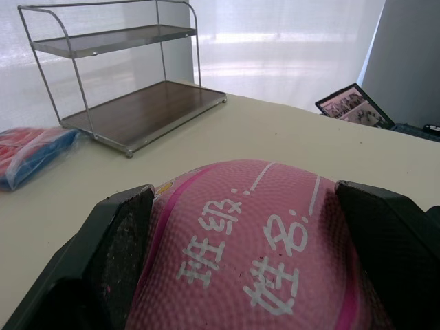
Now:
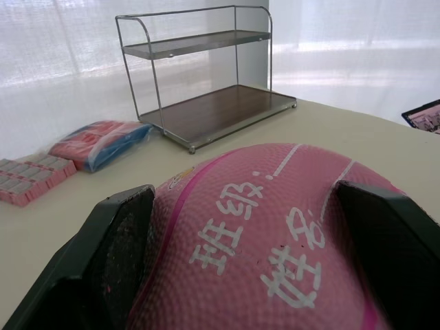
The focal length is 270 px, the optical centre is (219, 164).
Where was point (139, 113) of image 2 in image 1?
[61, 117]
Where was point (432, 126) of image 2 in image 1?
[339, 112]
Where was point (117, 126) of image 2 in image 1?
[36, 135]
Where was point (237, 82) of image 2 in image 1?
[165, 78]
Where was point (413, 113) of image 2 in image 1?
[324, 102]
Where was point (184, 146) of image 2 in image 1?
[120, 151]
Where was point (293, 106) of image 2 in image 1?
[223, 101]
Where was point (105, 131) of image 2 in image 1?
[21, 141]
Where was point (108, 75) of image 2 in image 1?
[15, 75]
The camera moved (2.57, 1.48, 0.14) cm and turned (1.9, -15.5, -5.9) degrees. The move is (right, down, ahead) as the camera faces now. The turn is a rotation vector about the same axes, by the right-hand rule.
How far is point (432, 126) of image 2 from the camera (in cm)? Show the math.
In image 1: (339, 112)
Lens distortion: too large to triangulate
Depth ≈ 78.3 cm
